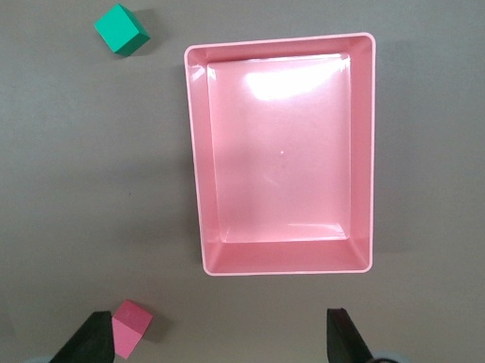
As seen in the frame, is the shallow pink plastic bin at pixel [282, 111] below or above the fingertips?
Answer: above
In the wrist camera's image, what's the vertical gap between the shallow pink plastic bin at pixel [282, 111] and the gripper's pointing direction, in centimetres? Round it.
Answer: up 12
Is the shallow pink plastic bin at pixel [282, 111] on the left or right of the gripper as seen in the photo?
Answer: right
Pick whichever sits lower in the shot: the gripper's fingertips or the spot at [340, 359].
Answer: the spot at [340, 359]
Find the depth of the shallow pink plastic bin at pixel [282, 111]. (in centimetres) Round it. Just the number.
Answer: 57
